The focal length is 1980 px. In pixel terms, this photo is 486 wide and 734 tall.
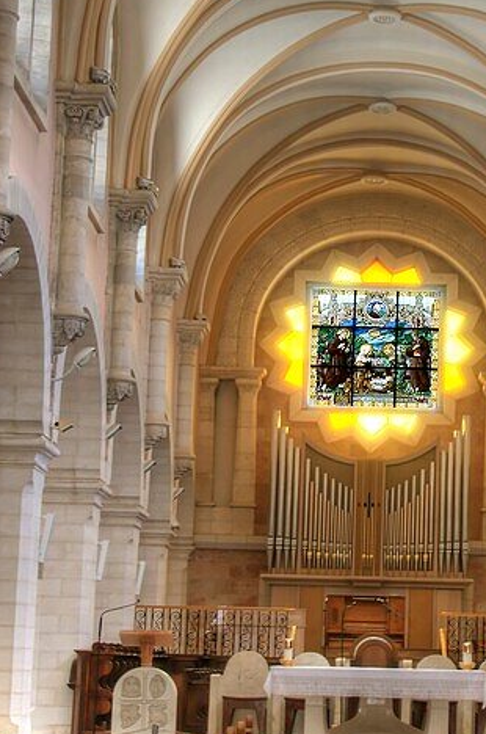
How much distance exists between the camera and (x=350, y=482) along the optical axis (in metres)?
41.5

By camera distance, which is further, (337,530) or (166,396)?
(337,530)

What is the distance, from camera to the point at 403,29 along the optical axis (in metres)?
33.1

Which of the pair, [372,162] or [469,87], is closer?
[469,87]

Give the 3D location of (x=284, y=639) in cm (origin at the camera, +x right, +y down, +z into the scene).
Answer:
(69, 442, 3283)

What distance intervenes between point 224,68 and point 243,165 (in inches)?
242

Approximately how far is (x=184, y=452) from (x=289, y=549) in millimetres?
3864

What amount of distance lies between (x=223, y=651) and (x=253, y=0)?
1056 cm

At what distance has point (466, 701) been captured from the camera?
89.1ft

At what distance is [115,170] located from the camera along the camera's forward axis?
1064 inches

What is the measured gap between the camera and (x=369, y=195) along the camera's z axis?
43.2 metres

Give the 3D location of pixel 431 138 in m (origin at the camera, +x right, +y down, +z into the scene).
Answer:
(3.81, -4.60, 39.69)

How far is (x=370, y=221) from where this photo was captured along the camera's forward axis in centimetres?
4315

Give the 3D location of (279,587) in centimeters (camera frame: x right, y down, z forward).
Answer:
(75, 439, 4024)

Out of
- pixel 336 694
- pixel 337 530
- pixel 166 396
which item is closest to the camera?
pixel 336 694

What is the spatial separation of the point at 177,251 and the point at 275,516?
910 cm

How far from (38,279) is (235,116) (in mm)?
13087

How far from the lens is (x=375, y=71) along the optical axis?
35.0 metres

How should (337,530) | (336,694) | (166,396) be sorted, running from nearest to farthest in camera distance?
1. (336,694)
2. (166,396)
3. (337,530)

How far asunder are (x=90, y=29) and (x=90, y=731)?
8990mm

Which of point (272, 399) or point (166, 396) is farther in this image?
point (272, 399)

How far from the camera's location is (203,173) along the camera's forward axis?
34.9 metres

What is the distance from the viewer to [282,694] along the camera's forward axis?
21.3 m
